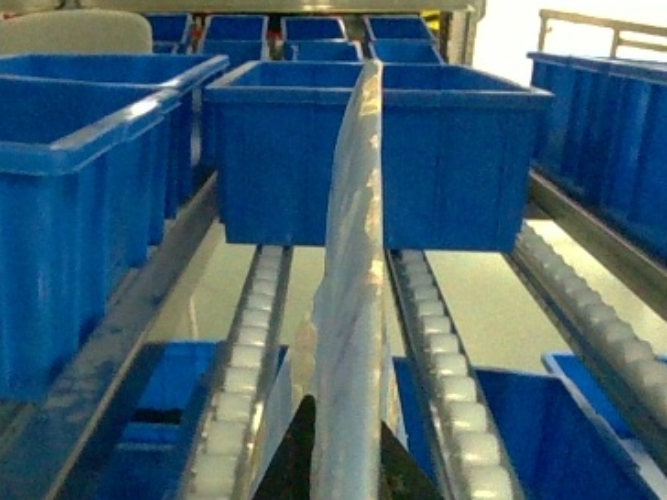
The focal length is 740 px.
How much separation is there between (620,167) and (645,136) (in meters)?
0.062

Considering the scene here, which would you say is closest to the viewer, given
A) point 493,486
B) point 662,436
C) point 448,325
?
point 493,486

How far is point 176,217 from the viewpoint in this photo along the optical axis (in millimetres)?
753

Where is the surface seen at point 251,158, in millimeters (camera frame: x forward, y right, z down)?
(766, -85, -96)

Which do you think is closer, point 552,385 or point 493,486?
point 493,486

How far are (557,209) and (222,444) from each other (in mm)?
631

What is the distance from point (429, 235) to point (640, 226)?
21.7 centimetres

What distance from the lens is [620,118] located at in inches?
33.23

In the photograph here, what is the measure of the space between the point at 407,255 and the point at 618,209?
241 millimetres

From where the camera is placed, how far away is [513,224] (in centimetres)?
81.3

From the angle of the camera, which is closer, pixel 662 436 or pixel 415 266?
pixel 662 436

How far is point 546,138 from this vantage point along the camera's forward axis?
105.2 centimetres

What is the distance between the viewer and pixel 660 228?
0.752 metres

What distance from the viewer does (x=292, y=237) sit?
2.601 ft

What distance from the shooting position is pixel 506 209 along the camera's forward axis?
803 millimetres

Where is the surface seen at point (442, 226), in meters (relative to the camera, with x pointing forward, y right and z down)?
(0.798, 0.115, -0.025)

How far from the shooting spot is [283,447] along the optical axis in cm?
8.3

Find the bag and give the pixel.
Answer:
(347, 233)
